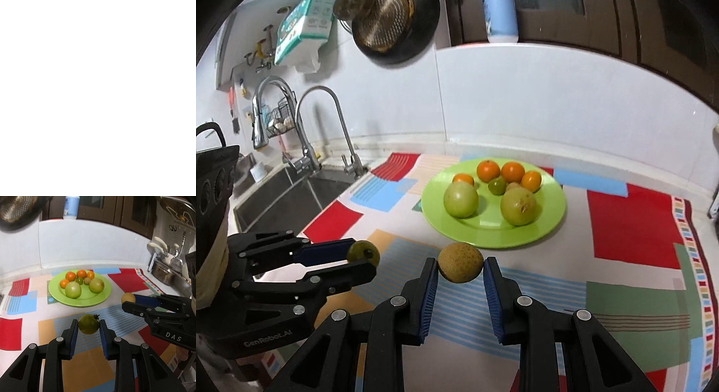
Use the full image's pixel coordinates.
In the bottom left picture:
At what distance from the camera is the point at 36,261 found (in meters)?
0.31

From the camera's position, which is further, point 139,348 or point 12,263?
point 12,263

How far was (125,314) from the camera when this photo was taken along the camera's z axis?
0.876ft

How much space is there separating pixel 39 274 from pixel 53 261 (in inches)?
3.33

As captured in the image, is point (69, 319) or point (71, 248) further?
point (71, 248)

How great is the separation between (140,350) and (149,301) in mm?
107

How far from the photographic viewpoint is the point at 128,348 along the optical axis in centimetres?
6.5

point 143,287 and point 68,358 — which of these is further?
point 143,287

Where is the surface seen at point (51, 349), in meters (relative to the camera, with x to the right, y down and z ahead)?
(-0.037, 0.044, 0.058)

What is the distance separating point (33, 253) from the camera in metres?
0.28

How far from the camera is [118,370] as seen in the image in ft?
0.15

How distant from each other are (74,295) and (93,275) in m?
0.14

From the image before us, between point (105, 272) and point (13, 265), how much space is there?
0.45 m

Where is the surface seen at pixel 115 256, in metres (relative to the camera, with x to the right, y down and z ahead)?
(0.100, -0.207, 0.478)

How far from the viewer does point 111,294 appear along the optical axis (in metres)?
0.33

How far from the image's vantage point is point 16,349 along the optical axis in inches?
4.56

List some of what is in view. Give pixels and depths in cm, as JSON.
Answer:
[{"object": "green plate", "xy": [102, 295], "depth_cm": 29.8}, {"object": "small dark green fruit", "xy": [88, 324], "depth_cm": 11.1}]

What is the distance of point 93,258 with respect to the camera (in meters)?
0.43
